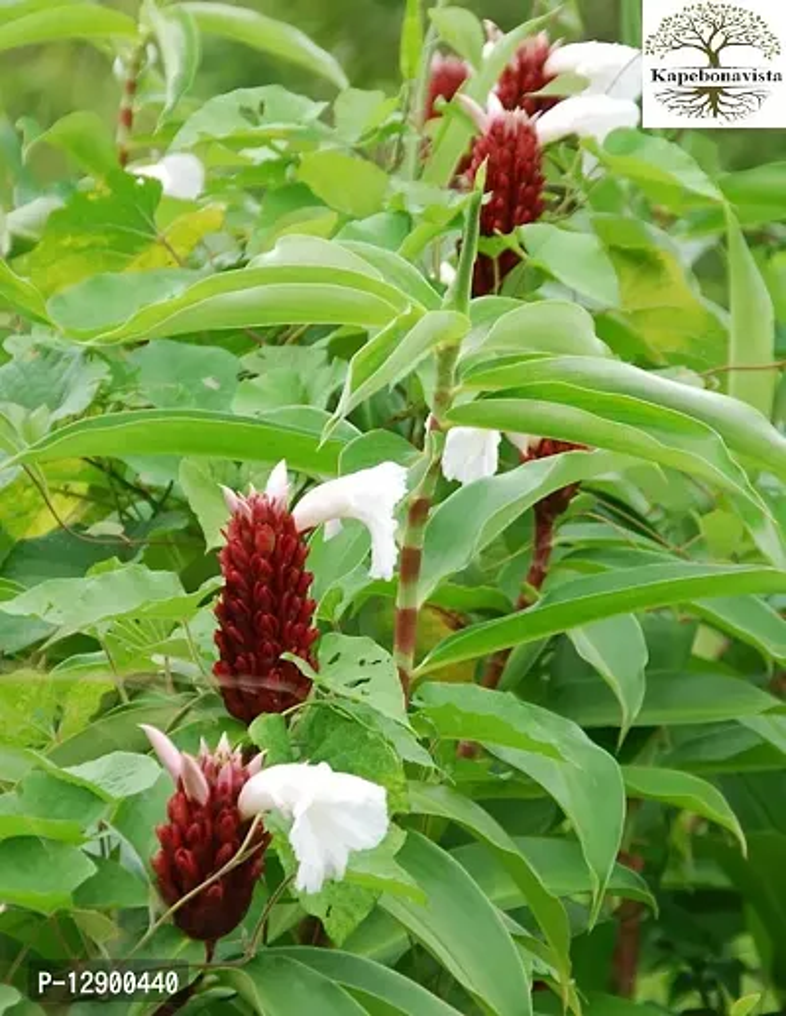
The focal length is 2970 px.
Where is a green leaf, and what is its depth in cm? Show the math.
Pixel: (244, 305)
Edges: (59, 321), (397, 293)
Span in the image = √((397 - 59)² + (321 - 293)²) = 339 px
True span ≈ 17.4 cm
Distance from the camera = focal length · true span / span in the image = 2970 · 17.4 / 339 = 152.4 cm
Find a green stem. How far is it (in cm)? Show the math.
Pixel: (433, 458)
Edges: (405, 694), (476, 191)
Span in the image = √((476 - 405)² + (694 - 191)²) = 508 px
True span ≈ 27.6 cm
Distance from the camera = focal length · true span / span in the image = 2970 · 27.6 / 508 = 161.4 cm
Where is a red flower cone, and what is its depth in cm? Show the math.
Pixel: (264, 610)
Edges: (264, 494), (264, 712)
Span in the image = 712 - 494 = 218 px
True span ≈ 11.4 cm
Distance from the camera = focal length · true span / span in the image = 2970 · 11.4 / 218 = 155.3 cm
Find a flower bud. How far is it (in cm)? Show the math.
Pixel: (207, 838)
Edges: (203, 743), (213, 942)
Span in the image = √((213 - 203)² + (942 - 743)²) = 199 px
True span ≈ 10.0 cm
Distance from the camera = focal length · true span / span in the image = 2970 · 10.0 / 199 = 149.2 cm
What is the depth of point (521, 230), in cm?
193.9
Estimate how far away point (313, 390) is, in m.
1.863
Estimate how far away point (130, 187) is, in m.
2.046
